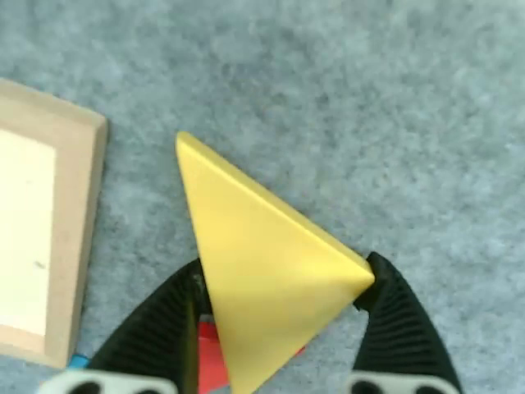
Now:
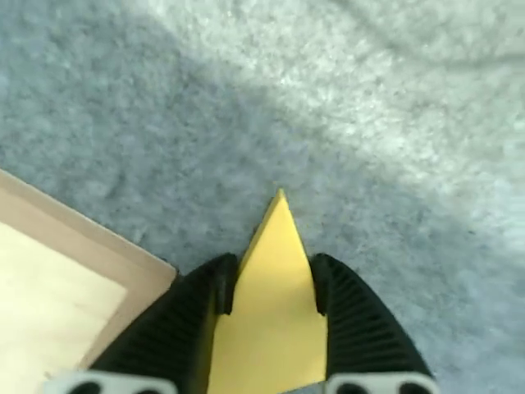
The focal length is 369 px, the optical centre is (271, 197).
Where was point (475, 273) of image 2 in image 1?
[481, 70]
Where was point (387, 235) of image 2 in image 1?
[351, 34]
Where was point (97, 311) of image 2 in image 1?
[42, 195]
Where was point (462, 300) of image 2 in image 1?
[468, 113]
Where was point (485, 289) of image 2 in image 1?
[498, 92]
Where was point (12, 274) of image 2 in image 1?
out of view
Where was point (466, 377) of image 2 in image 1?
[488, 220]
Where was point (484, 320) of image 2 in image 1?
[503, 138]
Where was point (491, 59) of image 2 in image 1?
out of view
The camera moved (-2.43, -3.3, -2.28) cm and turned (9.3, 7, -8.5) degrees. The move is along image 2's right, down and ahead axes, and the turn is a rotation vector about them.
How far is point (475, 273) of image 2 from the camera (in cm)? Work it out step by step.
Same point in image 1: (481, 70)
Lens distortion: small
Corrected for the turn = (481, 70) rotated by (-9.3, -7, 8.5) degrees = (430, 165)
Disparity in y = 165 - 273 = -108 px
Pixels from centre = 165 - 197 = -32 px
Depth = (focal length * move down - pixels from centre * move ahead) / disparity = (369 * (-3.3) - (-32) * (-2.28)) / (-108) = (-1217.7 - 72.96) / (-108) = -1290.66 / (-108) = 12.0 cm
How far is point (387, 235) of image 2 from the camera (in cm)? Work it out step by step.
Same point in image 1: (351, 34)
Lens distortion: small
Corrected for the turn = (351, 34) rotated by (-9.3, -7, 8.5) degrees = (319, 113)
Disparity in y = 113 - 235 = -122 px
Pixels from centre = 113 - 197 = -84 px
Depth = (focal length * move down - pixels from centre * move ahead) / disparity = (369 * (-3.3) - (-84) * (-2.28)) / (-122) = (-1217.7 - 191.52) / (-122) = -1409.22 / (-122) = 11.6 cm
